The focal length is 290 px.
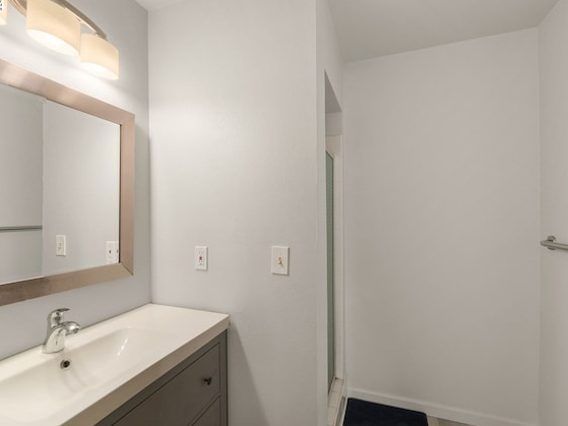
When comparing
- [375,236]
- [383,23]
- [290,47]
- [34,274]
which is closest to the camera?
[34,274]

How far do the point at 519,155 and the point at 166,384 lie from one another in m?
2.23

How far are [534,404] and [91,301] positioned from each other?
2.56 m

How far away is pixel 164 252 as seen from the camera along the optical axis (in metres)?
1.51

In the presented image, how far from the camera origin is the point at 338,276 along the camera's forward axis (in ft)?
6.95

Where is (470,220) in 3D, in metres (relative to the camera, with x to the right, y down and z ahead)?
(1.22, 0.05, 1.89)

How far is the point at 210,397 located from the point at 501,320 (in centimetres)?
180

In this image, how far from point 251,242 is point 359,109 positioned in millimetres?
1379

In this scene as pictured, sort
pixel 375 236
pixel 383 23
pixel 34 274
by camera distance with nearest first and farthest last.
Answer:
pixel 34 274, pixel 383 23, pixel 375 236

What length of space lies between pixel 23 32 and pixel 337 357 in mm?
2383

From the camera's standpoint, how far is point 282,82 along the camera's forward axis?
127 cm

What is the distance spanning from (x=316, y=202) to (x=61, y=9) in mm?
1138

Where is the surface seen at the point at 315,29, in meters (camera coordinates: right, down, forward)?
(0.13, -0.77, 1.22)

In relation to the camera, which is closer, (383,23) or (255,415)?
(255,415)

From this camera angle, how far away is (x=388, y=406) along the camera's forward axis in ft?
6.68

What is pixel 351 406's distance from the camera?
2.04m

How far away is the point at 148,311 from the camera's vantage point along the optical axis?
1414mm

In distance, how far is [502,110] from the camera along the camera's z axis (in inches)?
71.7

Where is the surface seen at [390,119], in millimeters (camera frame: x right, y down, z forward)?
(753, -661, 2048)

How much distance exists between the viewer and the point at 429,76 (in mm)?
1962

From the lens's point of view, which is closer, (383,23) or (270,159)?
(270,159)

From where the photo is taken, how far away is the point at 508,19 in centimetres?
169

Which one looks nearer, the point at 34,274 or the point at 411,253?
the point at 34,274
